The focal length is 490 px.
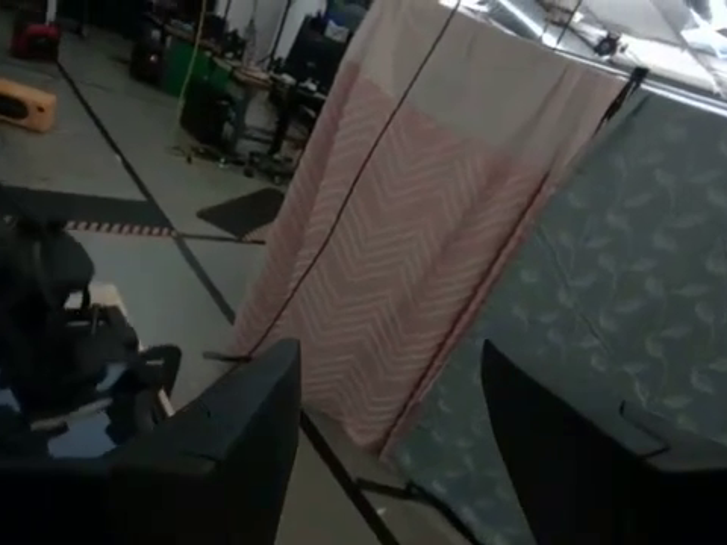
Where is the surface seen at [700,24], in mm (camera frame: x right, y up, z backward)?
(2530, 1862, -3746)

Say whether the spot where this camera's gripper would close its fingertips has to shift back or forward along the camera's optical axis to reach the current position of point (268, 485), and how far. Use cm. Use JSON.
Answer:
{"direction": "back", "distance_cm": 2.9}

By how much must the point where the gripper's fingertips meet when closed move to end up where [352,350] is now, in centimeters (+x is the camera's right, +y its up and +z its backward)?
(-5.6, -30.3, -192.5)

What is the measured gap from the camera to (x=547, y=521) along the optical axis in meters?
0.08

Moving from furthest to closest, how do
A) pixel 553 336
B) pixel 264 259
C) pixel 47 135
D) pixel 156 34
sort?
pixel 156 34 → pixel 47 135 → pixel 264 259 → pixel 553 336

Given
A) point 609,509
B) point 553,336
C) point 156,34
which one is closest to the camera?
point 609,509

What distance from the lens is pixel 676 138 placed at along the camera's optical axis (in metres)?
1.46

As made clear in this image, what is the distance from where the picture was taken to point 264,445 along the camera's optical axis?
3.02 inches

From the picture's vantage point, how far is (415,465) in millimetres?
1998

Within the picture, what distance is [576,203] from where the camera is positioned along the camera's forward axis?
5.329ft

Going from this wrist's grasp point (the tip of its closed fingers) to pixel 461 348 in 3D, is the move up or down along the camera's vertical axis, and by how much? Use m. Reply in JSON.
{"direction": "down", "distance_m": 0.267}

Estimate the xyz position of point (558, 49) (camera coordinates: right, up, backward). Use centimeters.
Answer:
(62.2, 71.5, -158.7)

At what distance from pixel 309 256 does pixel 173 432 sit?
75.79 inches

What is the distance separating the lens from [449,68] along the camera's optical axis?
166.0 cm

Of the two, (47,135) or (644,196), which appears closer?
(644,196)

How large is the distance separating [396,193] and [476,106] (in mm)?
398

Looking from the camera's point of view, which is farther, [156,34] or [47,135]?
[156,34]

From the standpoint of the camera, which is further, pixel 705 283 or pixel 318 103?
pixel 318 103

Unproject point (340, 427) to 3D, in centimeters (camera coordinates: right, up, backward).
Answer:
(-10.6, -68.8, -217.9)

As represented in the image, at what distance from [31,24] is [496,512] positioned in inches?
219.62

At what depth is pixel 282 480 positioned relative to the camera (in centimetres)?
9.1

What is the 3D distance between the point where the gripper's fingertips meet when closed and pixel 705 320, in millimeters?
1622

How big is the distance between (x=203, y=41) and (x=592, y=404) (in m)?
5.69

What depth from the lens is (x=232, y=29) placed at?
493.8cm

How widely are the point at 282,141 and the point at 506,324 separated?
3.56 metres

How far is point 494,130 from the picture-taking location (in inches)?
65.38

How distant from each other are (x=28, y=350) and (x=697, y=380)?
5.313 ft
